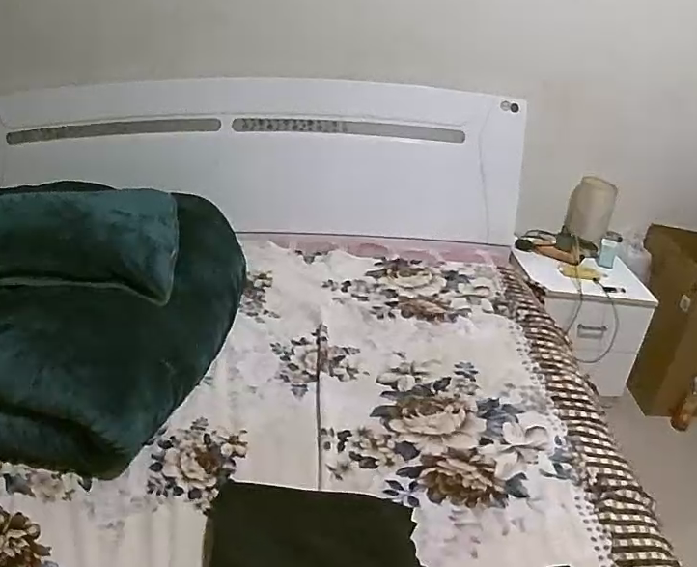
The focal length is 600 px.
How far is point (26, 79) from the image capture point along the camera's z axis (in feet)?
5.19

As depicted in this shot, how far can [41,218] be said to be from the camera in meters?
1.11

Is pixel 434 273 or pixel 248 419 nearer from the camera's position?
pixel 248 419

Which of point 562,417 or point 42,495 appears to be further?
point 562,417

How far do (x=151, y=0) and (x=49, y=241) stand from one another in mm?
879

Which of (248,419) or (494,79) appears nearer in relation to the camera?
(248,419)

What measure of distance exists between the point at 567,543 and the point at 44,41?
1.85 meters

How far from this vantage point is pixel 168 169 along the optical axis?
5.571ft

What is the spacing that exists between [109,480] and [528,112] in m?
1.58

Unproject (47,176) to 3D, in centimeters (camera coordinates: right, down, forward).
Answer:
(-92.4, -37.0, 167.4)

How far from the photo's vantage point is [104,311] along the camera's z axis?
1.02 metres

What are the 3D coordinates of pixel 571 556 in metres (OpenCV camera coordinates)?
(0.354, 0.400, 0.794)

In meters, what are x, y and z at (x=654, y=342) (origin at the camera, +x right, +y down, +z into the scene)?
(1.083, 0.163, 1.890)

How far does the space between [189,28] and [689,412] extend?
6.709 feet

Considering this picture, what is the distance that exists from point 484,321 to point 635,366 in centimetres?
95.9

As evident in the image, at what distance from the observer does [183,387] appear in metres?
1.04

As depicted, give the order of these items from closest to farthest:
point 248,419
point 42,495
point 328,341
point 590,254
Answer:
point 42,495 → point 248,419 → point 328,341 → point 590,254

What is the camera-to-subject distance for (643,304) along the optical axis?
1701 mm

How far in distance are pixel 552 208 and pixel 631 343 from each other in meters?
0.52

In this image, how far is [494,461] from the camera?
97.5cm

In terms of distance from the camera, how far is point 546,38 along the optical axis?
5.442 feet

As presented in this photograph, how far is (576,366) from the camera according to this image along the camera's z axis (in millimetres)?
1274

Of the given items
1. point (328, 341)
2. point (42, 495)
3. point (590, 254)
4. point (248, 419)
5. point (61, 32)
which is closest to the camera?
point (42, 495)
